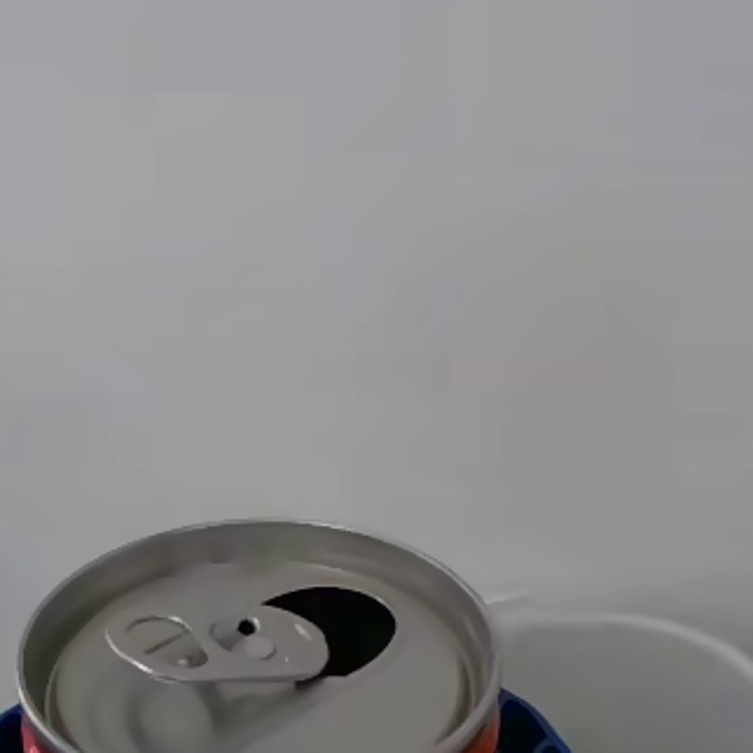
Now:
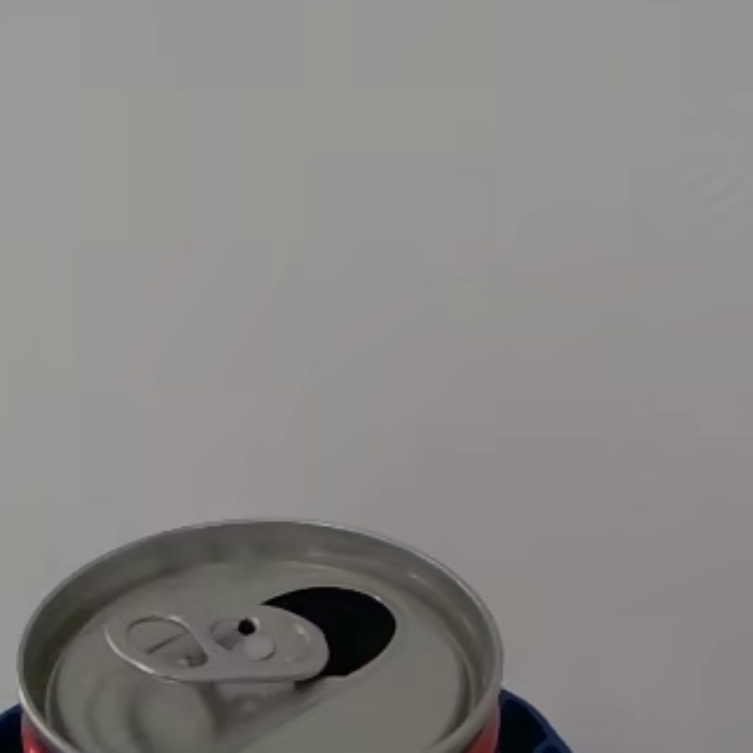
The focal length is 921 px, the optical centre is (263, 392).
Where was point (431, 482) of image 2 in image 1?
[475, 284]
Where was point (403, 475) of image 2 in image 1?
[460, 282]
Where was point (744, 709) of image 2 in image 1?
[633, 377]
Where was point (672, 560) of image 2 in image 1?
[596, 306]
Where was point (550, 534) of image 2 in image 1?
[537, 302]
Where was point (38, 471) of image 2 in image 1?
[232, 311]
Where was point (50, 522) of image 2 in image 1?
[240, 343]
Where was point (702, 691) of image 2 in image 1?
[613, 372]
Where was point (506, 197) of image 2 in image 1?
[510, 133]
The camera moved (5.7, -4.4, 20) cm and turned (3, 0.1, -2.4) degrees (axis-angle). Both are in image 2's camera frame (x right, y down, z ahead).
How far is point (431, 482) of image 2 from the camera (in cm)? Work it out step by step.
Same point in image 1: (475, 284)
Lens distortion: small
With the camera's turn undone = (475, 284) rotated by (-3, -0.1, 2.4) degrees = (476, 342)
Disparity in y = 342 − 482 = -140 px
Pixels from centre = 342 − 392 = -50 px
Depth = (focal length × move down − pixels from centre × move ahead) / disparity = (921 × (-4.4) − (-50) × 20) / (-140) = (-4052.4 − (-1000)) / (-140) = -3052.4 / (-140) = 21.8 cm
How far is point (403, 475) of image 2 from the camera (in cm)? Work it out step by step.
Same point in image 1: (460, 282)
Lens distortion: small
With the camera's turn undone = (460, 282) rotated by (-3, -0.1, 2.4) degrees = (461, 339)
Disparity in y = 339 − 475 = -136 px
Pixels from centre = 339 − 392 = -53 px
Depth = (focal length × move down − pixels from centre × move ahead) / disparity = (921 × (-4.4) − (-53) × 20) / (-136) = (-4052.4 − (-1060)) / (-136) = -2992.4 / (-136) = 22.0 cm
